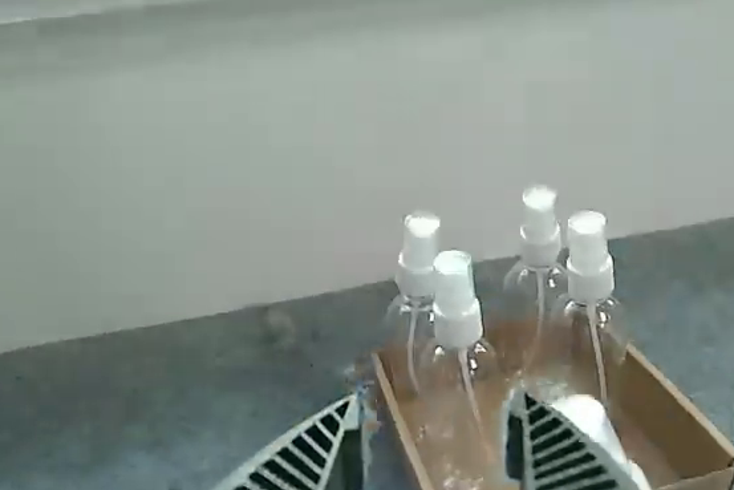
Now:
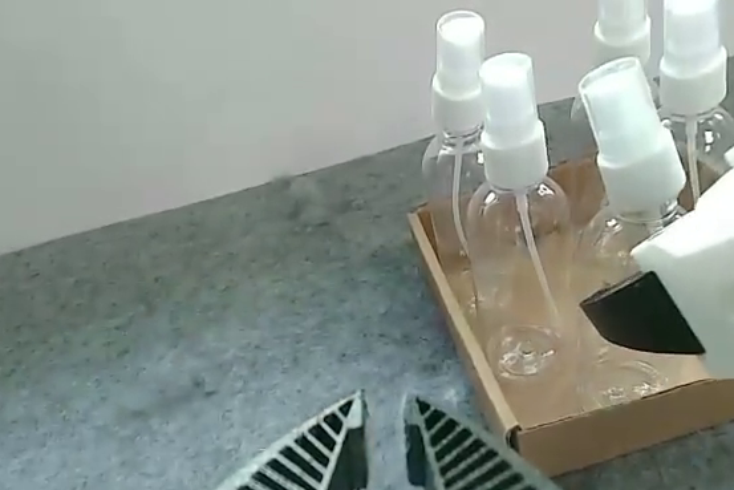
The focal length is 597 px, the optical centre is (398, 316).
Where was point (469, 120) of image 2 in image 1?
[424, 289]
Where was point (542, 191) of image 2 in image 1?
[478, 349]
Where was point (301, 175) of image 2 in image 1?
[274, 304]
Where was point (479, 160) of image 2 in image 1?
[431, 318]
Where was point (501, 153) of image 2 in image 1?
[447, 320]
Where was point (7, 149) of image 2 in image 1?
[11, 265]
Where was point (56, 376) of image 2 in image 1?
[34, 478]
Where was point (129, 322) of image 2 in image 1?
[107, 429]
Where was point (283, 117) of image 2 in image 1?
[265, 255]
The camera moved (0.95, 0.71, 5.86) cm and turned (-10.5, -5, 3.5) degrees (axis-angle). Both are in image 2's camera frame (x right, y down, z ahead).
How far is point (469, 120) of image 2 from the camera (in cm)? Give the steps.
Match in image 1: (424, 289)
Lens distortion: small
With the camera's turn undone = (424, 289) rotated by (10.5, 5, -3.5) degrees = (473, 173)
Disparity in y = 173 - 120 = 53 px
Pixels from centre = 173 - 316 = -143 px
Depth = (focal length · move down - pixels from centre · move ahead) / disparity = (597 · 0.71 - (-143) · 5.86) / 53 = (423.87 - (-837.98)) / 53 = 1261.85 / 53 = 23.8 cm
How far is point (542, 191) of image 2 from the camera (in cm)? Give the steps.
Match in image 1: (478, 349)
Lens distortion: small
With the camera's turn undone = (478, 349) rotated by (10.5, 5, -3.5) degrees = (531, 232)
Disparity in y = 232 - 191 = 41 px
Pixels from centre = 232 - 316 = -84 px
Depth = (focal length · move down - pixels from centre · move ahead) / disparity = (597 · 0.71 - (-84) · 5.86) / 41 = (423.87 - (-492.24)) / 41 = 916.11 / 41 = 22.3 cm
